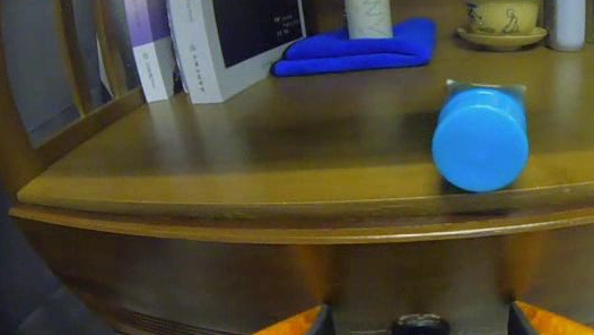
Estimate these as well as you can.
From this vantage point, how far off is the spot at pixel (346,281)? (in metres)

0.128

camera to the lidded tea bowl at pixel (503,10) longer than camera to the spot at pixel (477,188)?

Yes

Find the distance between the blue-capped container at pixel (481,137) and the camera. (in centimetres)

9.8

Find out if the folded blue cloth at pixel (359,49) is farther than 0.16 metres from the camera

Yes

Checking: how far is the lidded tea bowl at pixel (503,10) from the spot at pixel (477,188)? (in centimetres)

24.8

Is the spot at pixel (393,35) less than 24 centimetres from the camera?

No

